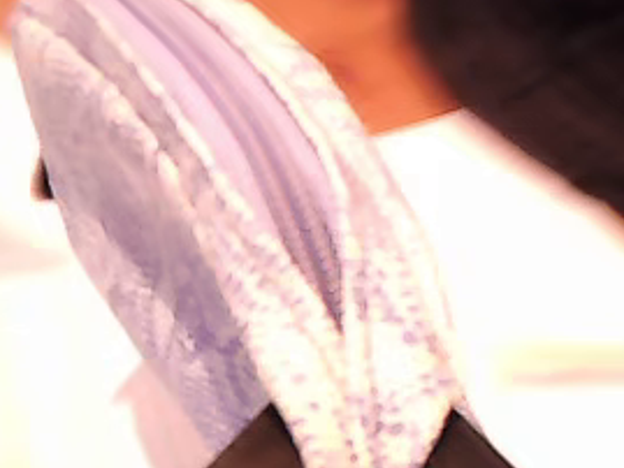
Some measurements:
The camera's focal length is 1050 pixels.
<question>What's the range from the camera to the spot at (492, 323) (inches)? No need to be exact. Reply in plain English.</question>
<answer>The spot at (492, 323) sits about 15 in away.</answer>
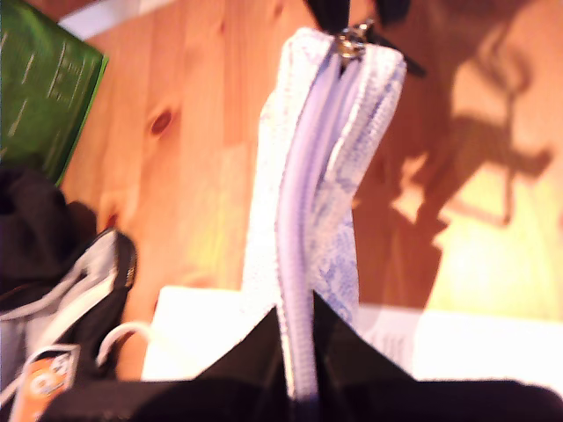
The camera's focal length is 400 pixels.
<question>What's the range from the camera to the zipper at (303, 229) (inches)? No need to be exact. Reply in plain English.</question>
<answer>The zipper at (303, 229) sits about 4 in away.</answer>
